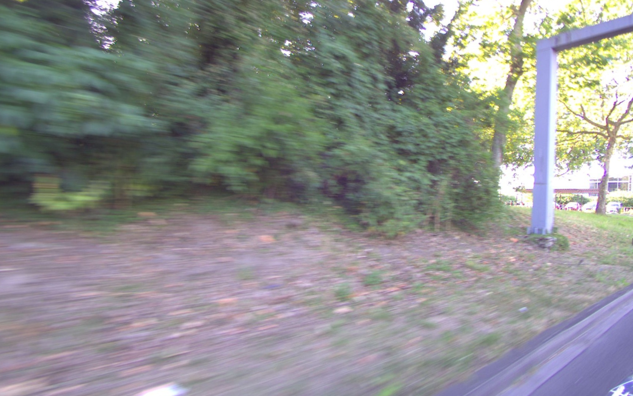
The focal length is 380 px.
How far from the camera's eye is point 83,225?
4.72 metres

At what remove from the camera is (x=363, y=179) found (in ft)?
25.1

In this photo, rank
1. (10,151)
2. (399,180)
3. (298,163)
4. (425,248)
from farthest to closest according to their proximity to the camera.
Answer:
(399,180) > (425,248) > (298,163) > (10,151)

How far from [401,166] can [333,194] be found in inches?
80.6

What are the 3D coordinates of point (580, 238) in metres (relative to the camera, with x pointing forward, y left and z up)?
(12.39, -8.77, -1.29)

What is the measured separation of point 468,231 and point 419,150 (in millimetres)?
2434

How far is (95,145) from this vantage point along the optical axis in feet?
17.6

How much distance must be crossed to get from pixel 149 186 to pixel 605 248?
12293 millimetres

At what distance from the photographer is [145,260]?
4.43 metres

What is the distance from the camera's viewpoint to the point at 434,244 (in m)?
7.99

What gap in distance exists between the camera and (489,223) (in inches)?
436

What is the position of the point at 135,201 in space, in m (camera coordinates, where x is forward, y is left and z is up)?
(5.48, 2.62, -0.05)

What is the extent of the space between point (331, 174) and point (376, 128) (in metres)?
2.07

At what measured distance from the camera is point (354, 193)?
7703 millimetres

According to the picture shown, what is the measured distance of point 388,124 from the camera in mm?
9574

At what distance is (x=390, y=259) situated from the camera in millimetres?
6637

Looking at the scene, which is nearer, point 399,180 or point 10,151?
point 10,151

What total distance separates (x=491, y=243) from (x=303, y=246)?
5752 mm

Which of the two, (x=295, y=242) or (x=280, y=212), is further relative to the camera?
(x=280, y=212)

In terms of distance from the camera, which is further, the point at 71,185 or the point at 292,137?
the point at 292,137

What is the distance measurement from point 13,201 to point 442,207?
8779 mm

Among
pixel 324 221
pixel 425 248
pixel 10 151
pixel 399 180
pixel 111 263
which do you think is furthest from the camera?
pixel 399 180

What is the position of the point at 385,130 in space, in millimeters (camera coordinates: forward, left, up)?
(9523, -1764, 1638)
